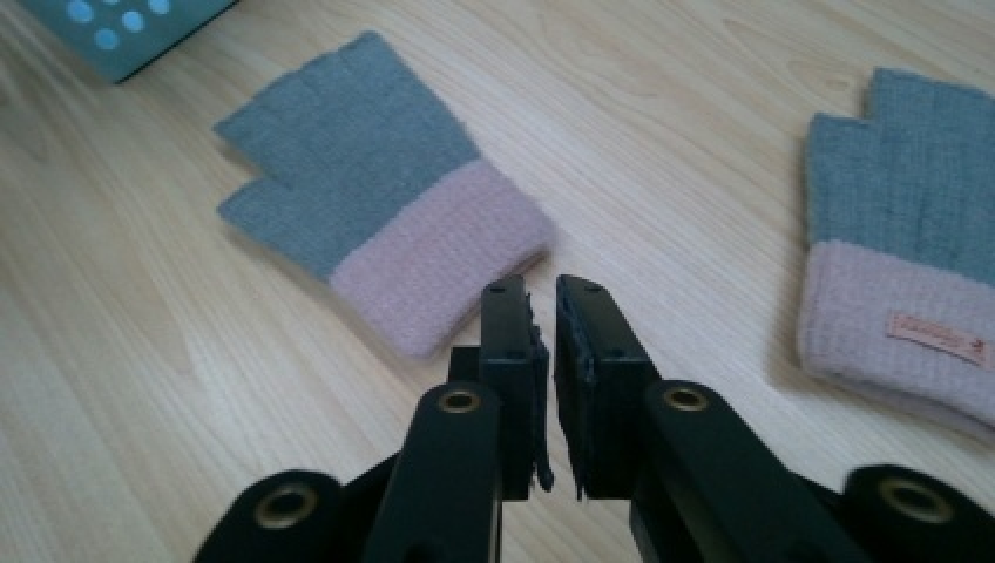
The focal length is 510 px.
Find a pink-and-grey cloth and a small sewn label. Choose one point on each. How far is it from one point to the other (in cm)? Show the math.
Pink-and-grey cloth: pixel (381, 202), depth ~ 21.2 cm
Small sewn label: pixel (935, 334), depth ~ 17.4 cm
Gap in the image plane ~ 20.5 cm
Depth gap = 21.2 - 17.4 = 3.8 cm
Total distance = sqrt(gap in the image plane**2 + depth gap**2) = sqrt(20.5**2 + 3.8**2) = 20.8 cm
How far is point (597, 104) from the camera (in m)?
0.24
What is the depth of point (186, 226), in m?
0.23
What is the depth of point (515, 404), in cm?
7.6
